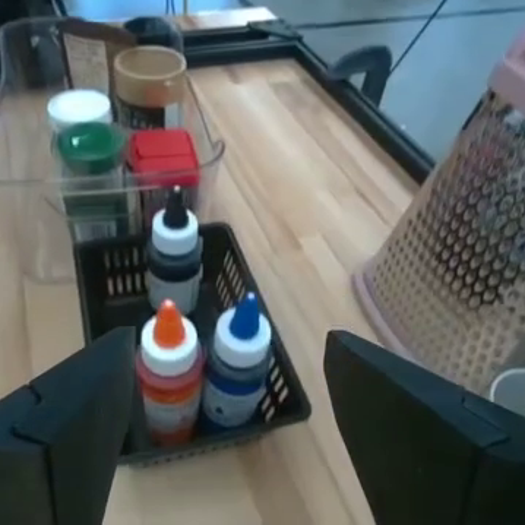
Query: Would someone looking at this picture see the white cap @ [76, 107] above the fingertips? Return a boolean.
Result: True.
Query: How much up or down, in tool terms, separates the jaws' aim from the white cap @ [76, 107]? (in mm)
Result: Up 41 millimetres.
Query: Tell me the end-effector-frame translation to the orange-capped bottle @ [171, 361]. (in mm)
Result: Left 22 millimetres, then down 66 millimetres, then forward 99 millimetres.
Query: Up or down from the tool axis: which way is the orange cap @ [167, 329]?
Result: Down.
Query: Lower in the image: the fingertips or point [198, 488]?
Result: Point [198, 488].
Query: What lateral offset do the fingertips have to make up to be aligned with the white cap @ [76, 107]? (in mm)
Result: Left 96 millimetres.
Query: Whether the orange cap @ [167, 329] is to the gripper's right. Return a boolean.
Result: False
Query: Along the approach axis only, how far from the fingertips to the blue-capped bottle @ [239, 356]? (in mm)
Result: 105 millimetres.
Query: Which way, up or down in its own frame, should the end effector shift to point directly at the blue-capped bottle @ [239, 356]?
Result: Down.
